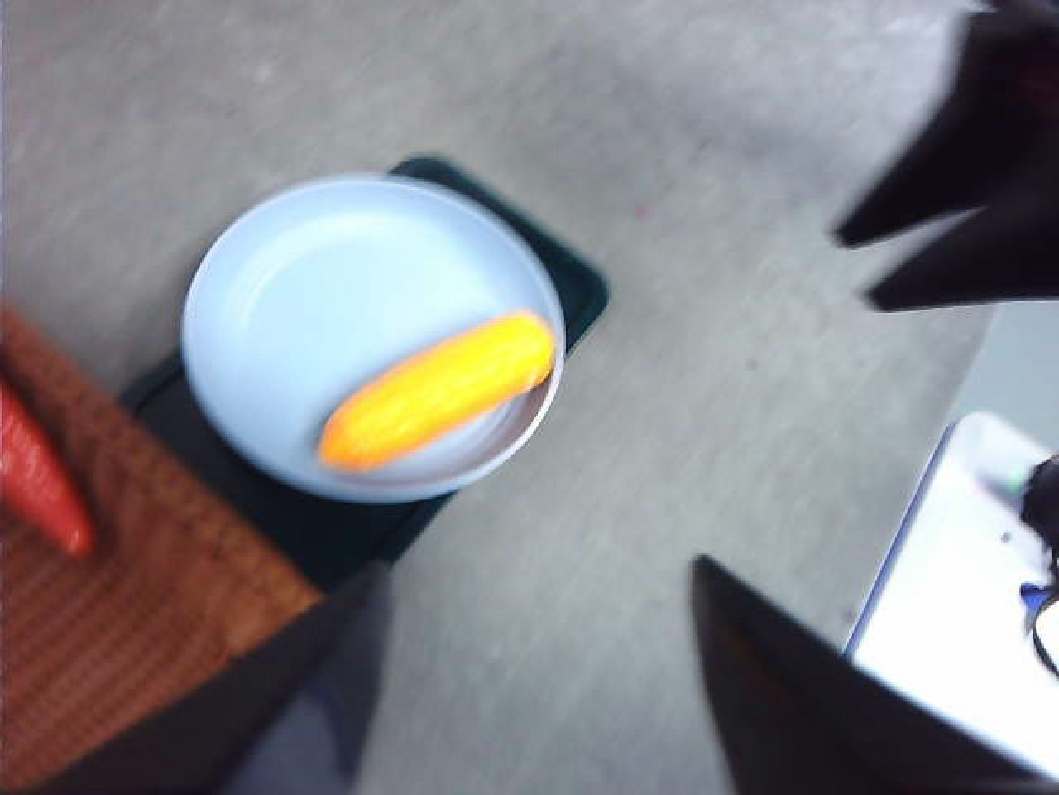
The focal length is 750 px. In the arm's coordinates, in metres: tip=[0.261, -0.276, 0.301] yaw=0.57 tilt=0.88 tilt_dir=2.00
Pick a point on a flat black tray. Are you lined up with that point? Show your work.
Flat black tray: at (571, 282)
Going straight down, the gripper lands at: (450, 738)
Offset right in the picture: about 0.064 m
Offset up in the picture: about 0.272 m
Picture right, in the arm's axes = (cos(yaw), sin(yaw)) = (cos(0.57), sin(0.57)) = (0.842, 0.540)
Picture up, in the arm's axes = (-sin(yaw), cos(yaw)) = (-0.540, 0.842)
Move = offset right * picture right + offset up * picture up = 0.064 * (0.842, 0.540) + 0.272 * (-0.540, 0.842) = (-0.093, 0.264) m
Target = tip + move = (0.261, -0.276) + (-0.093, 0.264) = (0.168, -0.012) m
Length of the move = sqrt((-0.093)^2 + 0.264^2) = 0.280 m
Lined up (within 0.02 m)? 0.280 >= 0.02, so no
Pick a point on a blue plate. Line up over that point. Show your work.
Blue plate: at (316, 282)
Going straight down, the gripper lands at: (450, 738)
Offset right in the picture: about -0.094 m
Offset up in the picture: about 0.249 m
Picture right, in the arm's axes = (cos(yaw), sin(yaw)) = (cos(0.57), sin(0.57)) = (0.842, 0.540)
Picture up, in the arm's axes = (-sin(yaw), cos(yaw)) = (-0.540, 0.842)
Move = offset right * picture right + offset up * picture up = -0.094 * (0.842, 0.540) + 0.249 * (-0.540, 0.842) = (-0.214, 0.159) m
Target = tip + move = (0.261, -0.276) + (-0.214, 0.159) = (0.047, -0.117) m
Length of the move = sqrt((-0.214)^2 + 0.159^2) = 0.267 m
Already lined up (within 0.02 m)? 0.267 >= 0.02, so no
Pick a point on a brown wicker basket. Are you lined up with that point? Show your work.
Brown wicker basket: at (100, 648)
Going straight down, the gripper lands at: (450, 738)
Offset right in the picture: about -0.160 m
Offset up in the picture: about 0.035 m
Picture right, in the arm's axes = (cos(yaw), sin(yaw)) = (cos(0.57), sin(0.57)) = (0.842, 0.540)
Picture up, in the arm's axes = (-sin(yaw), cos(yaw)) = (-0.540, 0.842)
Move = offset right * picture right + offset up * picture up = -0.160 * (0.842, 0.540) + 0.035 * (-0.540, 0.842) = (-0.154, -0.057) m
Target = tip + move = (0.261, -0.276) + (-0.154, -0.057) = (0.107, -0.333) m
Length of the move = sqrt((-0.154)^2 + (-0.057)^2) = 0.164 m
Lined up (within 0.02 m)? 0.164 >= 0.02, so no
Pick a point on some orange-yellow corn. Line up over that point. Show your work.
Orange-yellow corn: at (439, 390)
Going straight down, the gripper lands at: (450, 738)
Offset right in the picture: about -0.017 m
Offset up in the picture: about 0.166 m
Picture right, in the arm's axes = (cos(yaw), sin(yaw)) = (cos(0.57), sin(0.57)) = (0.842, 0.540)
Picture up, in the arm's axes = (-sin(yaw), cos(yaw)) = (-0.540, 0.842)
Move = offset right * picture right + offset up * picture up = -0.017 * (0.842, 0.540) + 0.166 * (-0.540, 0.842) = (-0.104, 0.131) m
Target = tip + move = (0.261, -0.276) + (-0.104, 0.131) = (0.157, -0.145) m
Length of the move = sqrt((-0.104)^2 + 0.131^2) = 0.167 m
Already lined up (within 0.02 m)? 0.167 >= 0.02, so no
